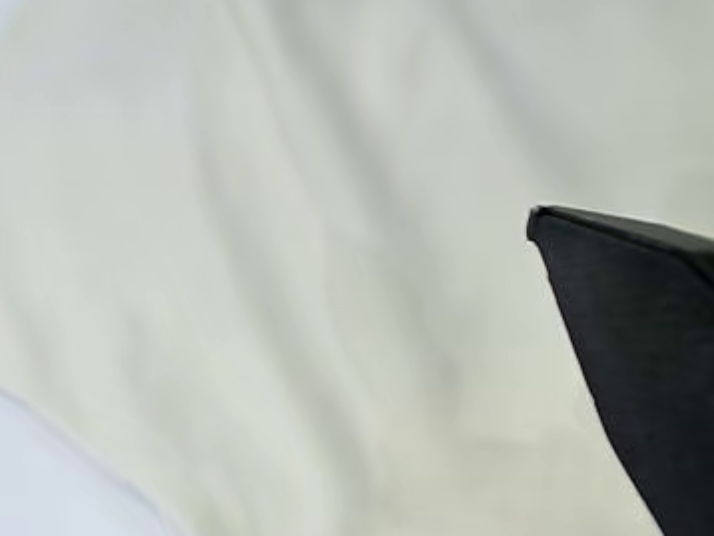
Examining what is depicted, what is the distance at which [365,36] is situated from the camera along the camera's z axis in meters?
0.24

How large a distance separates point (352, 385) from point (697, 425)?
0.418 feet

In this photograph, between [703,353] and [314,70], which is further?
[314,70]

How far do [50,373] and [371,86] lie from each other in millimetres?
173

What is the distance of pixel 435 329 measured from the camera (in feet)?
0.64

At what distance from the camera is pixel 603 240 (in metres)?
0.08

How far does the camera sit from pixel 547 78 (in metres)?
0.21

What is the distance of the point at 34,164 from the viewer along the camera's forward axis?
30.2cm

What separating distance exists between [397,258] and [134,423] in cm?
11.1

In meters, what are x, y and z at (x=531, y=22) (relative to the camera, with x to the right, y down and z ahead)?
(0.062, -0.088, 0.218)

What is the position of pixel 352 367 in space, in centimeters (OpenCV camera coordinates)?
(-0.2, 3.1, 19.4)

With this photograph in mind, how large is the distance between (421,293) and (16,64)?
0.31m

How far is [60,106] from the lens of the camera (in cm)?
31.3

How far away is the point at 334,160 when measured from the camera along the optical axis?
222 millimetres

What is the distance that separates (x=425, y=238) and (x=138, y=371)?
116mm

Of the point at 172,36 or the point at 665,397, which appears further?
the point at 172,36

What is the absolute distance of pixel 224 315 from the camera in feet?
0.71

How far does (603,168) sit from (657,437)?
0.13 meters

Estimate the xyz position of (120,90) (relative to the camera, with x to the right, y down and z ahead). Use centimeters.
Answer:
(-12.3, -9.2, 29.5)

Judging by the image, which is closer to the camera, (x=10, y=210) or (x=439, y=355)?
(x=439, y=355)

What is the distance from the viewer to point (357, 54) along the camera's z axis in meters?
0.24

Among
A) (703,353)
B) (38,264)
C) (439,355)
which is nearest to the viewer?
(703,353)

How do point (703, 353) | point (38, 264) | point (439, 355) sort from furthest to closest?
point (38, 264), point (439, 355), point (703, 353)
